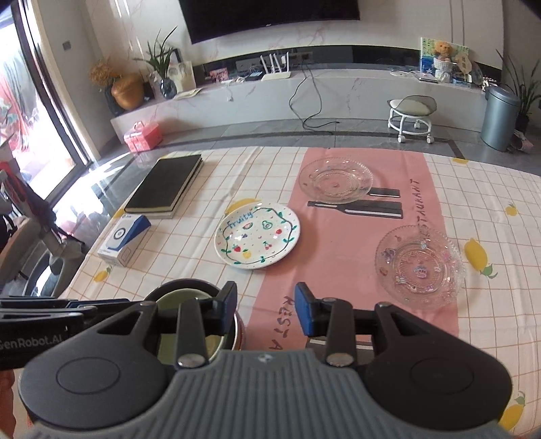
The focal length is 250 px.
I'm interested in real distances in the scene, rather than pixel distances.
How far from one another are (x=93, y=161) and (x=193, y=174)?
2.19 meters

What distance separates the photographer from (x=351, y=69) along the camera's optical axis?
4.588ft

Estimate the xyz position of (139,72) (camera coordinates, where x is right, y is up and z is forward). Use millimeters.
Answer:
(-1133, 1373, 1729)

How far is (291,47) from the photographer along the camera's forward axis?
1416 mm

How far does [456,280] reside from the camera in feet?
0.94

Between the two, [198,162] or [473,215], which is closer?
[473,215]

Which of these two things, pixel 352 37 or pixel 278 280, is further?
pixel 352 37

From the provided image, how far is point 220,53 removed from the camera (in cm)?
154.4

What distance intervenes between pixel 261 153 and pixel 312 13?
4.230 feet

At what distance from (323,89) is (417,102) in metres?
0.59

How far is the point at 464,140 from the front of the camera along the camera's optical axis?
1.16 m

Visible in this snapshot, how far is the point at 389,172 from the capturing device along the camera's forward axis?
46.9 cm

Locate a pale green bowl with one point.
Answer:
[184,297]

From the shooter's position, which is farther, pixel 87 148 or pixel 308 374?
pixel 87 148

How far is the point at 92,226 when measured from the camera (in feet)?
4.44

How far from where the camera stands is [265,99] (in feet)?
5.05

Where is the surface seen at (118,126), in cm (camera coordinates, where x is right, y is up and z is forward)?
(-138.1, 93.9, 193.4)

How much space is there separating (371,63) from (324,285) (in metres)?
1.71
